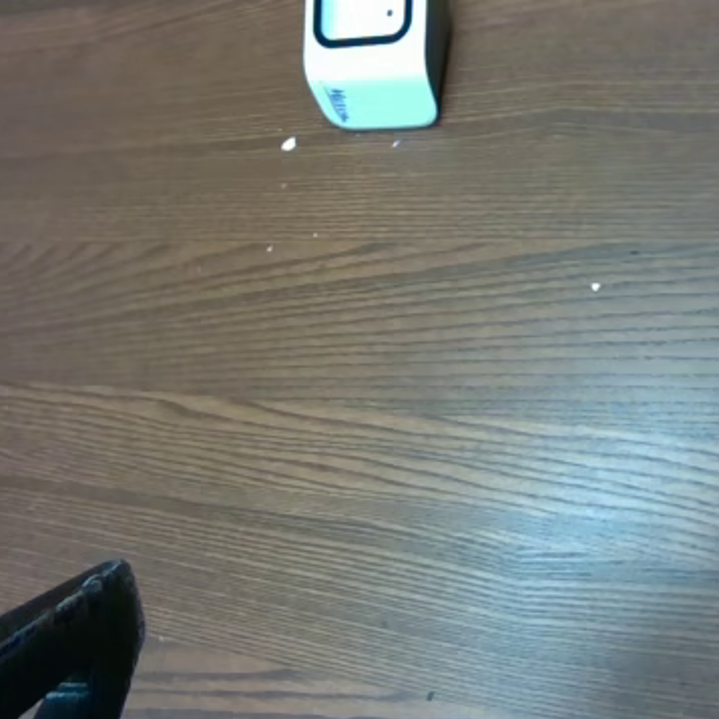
left or right of the gripper, the white barcode scanner? left
What is the remaining forward travel for the fingers to reach the white barcode scanner (cm)? 40.6 centimetres
Teleop check: in the wrist view, should I jog up or down to line up with the white barcode scanner, and how far (cm)? up 7.4 centimetres
